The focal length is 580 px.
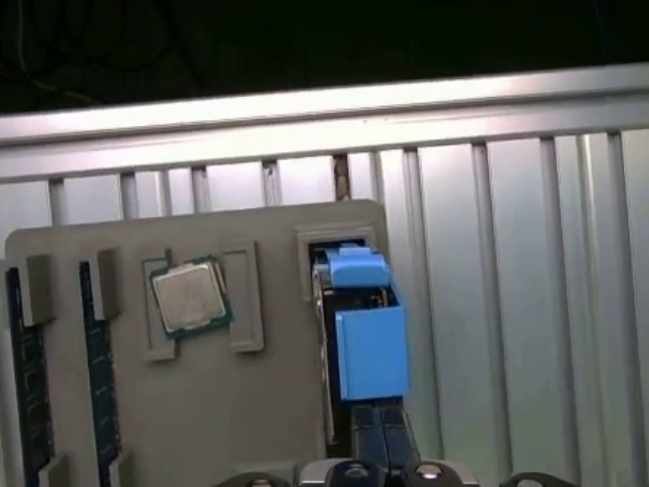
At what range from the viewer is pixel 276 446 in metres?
0.329

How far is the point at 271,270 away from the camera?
0.321 m

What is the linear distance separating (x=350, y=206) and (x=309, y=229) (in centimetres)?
2.7

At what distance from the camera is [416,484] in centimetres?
11.4

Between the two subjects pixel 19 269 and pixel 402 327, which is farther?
pixel 19 269

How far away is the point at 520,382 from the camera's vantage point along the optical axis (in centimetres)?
33.4

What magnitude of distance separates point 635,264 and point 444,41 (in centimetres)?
87.6

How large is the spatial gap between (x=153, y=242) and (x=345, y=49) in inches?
34.76

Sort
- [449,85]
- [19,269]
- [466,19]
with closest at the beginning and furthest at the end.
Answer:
[19,269], [449,85], [466,19]

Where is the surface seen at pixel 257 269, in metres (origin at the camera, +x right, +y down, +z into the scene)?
(-0.036, 0.013, 0.312)

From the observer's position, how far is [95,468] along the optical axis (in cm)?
30.1

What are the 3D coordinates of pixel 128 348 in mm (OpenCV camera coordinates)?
(-107, 57, 325)

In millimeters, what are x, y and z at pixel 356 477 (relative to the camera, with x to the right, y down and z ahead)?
(6, 45, 113)

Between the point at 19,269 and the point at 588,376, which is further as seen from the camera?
the point at 588,376

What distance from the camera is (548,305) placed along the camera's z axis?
33.2 centimetres

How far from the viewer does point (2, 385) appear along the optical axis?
1.096 feet

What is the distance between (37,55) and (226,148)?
1005 mm

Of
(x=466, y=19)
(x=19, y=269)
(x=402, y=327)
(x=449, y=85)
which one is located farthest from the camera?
(x=466, y=19)

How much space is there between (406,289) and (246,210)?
0.328ft

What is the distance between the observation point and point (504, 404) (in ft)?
1.101

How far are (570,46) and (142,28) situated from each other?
0.842 m

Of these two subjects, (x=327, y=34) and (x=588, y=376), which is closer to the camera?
(x=588, y=376)

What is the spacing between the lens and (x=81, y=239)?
320 mm
